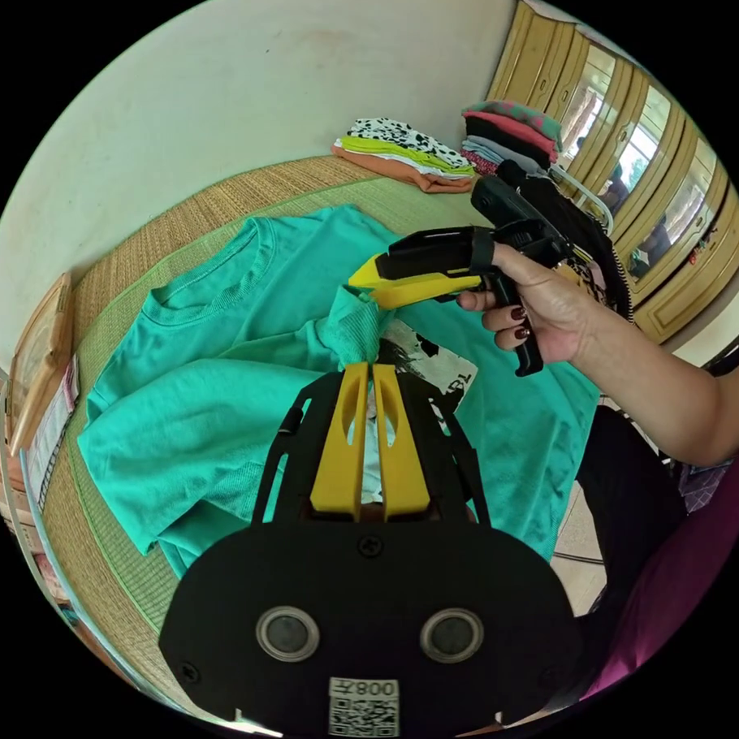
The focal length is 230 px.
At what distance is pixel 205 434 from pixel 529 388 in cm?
42.4

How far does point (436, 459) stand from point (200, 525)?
0.251 metres

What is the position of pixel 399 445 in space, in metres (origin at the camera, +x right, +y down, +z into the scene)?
(0.011, 0.027, 0.078)

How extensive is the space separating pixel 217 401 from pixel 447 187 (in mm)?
777

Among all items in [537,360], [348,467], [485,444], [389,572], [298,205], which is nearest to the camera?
[389,572]

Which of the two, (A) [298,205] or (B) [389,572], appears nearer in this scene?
(B) [389,572]

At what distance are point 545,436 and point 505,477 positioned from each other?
0.312ft

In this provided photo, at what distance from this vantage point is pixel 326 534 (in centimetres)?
4.8

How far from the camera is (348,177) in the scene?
1.699ft

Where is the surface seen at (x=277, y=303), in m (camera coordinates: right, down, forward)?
(-0.129, -0.093, 0.297)

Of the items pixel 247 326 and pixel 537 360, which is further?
pixel 247 326

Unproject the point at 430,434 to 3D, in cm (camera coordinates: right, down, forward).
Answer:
(2.3, 2.4, 8.2)

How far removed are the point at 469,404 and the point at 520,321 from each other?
0.470 feet

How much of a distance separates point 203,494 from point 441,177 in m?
0.842

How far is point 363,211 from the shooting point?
0.437 meters

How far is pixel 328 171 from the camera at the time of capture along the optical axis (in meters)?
0.522

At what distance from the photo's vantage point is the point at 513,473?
0.233 metres

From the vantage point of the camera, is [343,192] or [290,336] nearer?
[290,336]

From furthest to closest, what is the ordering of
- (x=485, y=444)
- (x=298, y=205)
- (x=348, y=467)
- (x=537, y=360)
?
1. (x=298, y=205)
2. (x=485, y=444)
3. (x=537, y=360)
4. (x=348, y=467)

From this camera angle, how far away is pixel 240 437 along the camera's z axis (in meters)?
0.206

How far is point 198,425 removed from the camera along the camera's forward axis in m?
0.200

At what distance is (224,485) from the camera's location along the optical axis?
19.1 centimetres

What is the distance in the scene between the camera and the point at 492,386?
282 millimetres
